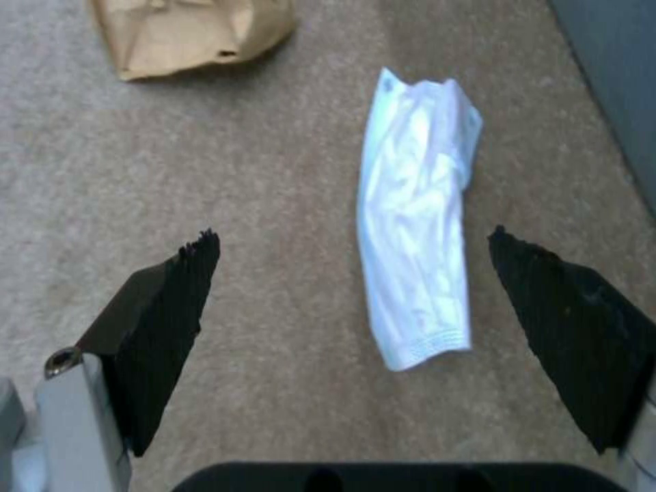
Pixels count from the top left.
Between pixel <65, 396> and pixel <395, 145>, the one more in the foreground is pixel <65, 396>.
Between pixel <409, 372> and pixel <634, 345>, the one more in the foreground is pixel <634, 345>.
Between pixel <286, 161> and pixel <83, 460>, the one more in the foreground is pixel <83, 460>.
